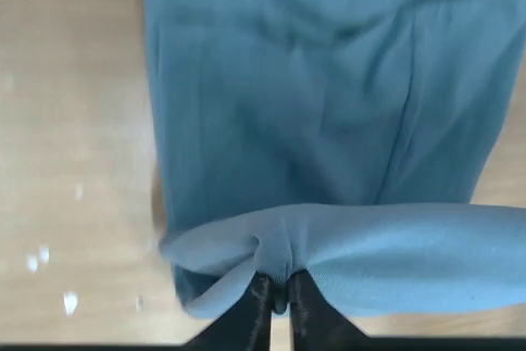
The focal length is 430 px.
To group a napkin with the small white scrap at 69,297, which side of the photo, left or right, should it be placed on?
left
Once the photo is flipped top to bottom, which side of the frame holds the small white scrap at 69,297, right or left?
left
